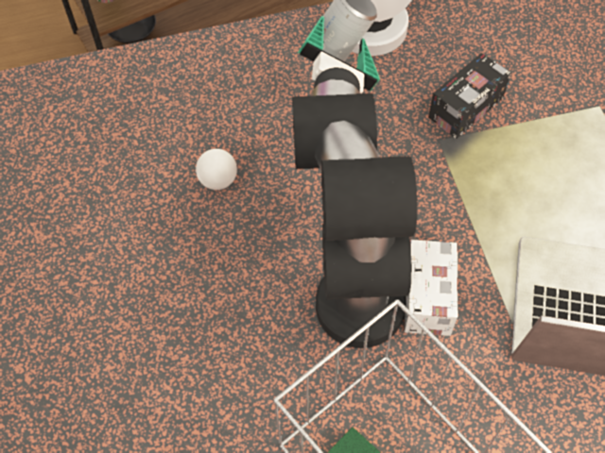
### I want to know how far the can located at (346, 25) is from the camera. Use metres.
~1.36 m.

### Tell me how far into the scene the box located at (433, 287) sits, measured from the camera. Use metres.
~1.24 m.

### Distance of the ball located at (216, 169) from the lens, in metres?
~1.37 m.

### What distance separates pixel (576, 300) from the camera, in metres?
~1.29 m.

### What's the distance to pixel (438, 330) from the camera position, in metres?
~1.27 m.

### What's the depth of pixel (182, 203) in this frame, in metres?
~1.41 m.

